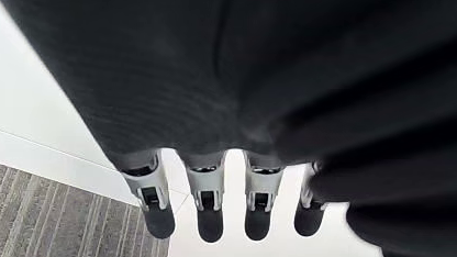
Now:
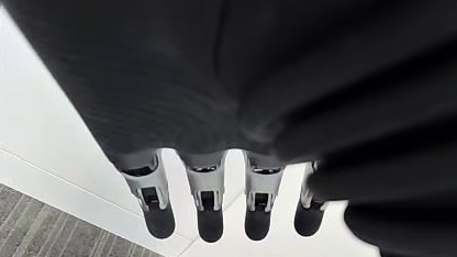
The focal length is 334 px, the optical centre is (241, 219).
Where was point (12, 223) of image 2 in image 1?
[3, 198]
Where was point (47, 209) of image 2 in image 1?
[35, 179]
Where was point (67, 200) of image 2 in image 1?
[55, 169]
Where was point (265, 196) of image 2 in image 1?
on the gripper
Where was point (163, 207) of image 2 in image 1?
on the gripper
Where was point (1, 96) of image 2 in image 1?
out of view
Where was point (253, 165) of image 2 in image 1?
on the gripper
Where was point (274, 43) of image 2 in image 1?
on the gripper
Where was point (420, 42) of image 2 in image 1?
on the gripper
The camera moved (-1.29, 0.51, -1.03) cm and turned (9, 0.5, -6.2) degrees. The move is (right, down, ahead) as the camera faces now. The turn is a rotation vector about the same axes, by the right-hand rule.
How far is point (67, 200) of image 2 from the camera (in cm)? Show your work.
Match in image 1: (55, 169)
Lens distortion: small
Corrected for the turn = (55, 169) rotated by (-9, -0.5, 6.2) degrees = (58, 202)
Disparity in x = 58 - 67 = -9 px, too small to triangulate
Depth by eye ≈ 65.1 cm
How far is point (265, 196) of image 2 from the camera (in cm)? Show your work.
Match in image 1: it moves with the camera, so can't triangulate
Depth by eye ≈ 14.8 cm
